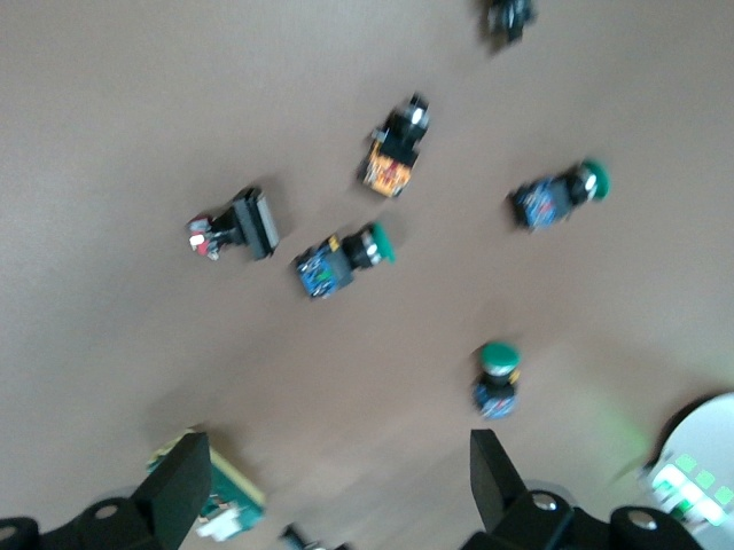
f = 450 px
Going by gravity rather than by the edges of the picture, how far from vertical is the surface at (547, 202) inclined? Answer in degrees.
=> 82°.
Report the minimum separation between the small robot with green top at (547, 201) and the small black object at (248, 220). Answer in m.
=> 0.203 meters.
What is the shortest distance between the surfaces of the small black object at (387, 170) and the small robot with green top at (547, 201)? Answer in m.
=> 0.102 meters.
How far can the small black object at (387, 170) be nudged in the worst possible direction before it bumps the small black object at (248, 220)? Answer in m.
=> 0.074 meters.
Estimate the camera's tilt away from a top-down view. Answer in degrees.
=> 26°.
